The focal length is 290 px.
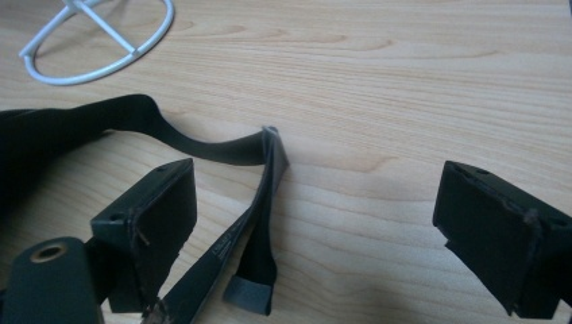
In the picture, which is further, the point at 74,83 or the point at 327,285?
the point at 74,83

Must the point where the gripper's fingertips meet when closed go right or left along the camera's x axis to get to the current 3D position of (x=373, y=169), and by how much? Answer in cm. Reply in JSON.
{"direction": "right", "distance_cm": 3.8}

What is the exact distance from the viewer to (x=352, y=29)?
0.22 m

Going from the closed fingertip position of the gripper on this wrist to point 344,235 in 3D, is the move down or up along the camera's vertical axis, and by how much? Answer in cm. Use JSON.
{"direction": "down", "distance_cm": 2.9}

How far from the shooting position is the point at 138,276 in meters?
0.07

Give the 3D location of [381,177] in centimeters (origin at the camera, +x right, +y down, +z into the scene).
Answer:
(5.0, 0.8, 15.4)

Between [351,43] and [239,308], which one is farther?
[351,43]

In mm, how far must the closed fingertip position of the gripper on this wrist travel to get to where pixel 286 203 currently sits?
45

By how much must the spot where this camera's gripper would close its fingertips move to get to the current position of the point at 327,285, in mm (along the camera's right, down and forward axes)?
(10, 48, 18)

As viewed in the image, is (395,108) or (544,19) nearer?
(395,108)

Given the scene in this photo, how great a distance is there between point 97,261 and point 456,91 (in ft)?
0.64

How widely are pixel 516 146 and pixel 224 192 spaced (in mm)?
157

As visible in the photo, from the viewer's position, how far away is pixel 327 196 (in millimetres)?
153

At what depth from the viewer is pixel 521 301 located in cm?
6.5

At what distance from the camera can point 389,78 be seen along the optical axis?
190mm

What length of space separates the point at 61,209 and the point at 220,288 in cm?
11.3

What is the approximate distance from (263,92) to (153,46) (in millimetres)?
120

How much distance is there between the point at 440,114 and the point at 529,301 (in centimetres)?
12.5

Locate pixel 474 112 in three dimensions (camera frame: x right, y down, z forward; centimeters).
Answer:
(10.8, -2.8, 16.7)

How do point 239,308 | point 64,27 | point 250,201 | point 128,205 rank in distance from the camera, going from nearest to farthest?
point 128,205, point 239,308, point 250,201, point 64,27

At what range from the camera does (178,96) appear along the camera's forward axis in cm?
21.0

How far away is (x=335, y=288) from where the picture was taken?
12.9 centimetres

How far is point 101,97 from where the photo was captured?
0.22m

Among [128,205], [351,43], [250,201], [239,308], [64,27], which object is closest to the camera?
[128,205]

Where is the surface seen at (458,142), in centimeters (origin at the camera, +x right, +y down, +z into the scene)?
(9.4, -1.0, 15.8)

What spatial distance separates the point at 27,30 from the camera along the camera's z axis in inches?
11.68

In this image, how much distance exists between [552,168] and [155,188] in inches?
7.04
